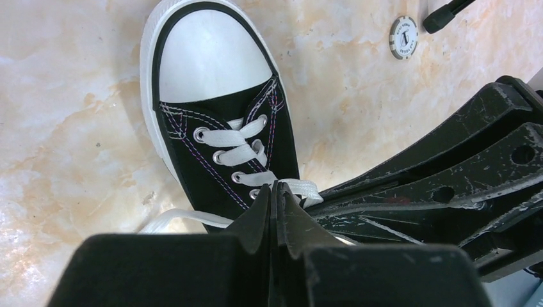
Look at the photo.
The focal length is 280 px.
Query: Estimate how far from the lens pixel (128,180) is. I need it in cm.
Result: 17.2 cm.
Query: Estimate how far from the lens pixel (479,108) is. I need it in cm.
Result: 12.7 cm.
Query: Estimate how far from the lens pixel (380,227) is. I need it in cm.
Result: 15.9 cm.
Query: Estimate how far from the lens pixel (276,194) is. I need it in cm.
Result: 12.7 cm.
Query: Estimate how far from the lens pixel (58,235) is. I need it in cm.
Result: 15.9 cm.
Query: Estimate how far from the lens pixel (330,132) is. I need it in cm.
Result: 25.0 cm.
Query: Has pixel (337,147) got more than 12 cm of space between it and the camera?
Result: Yes.
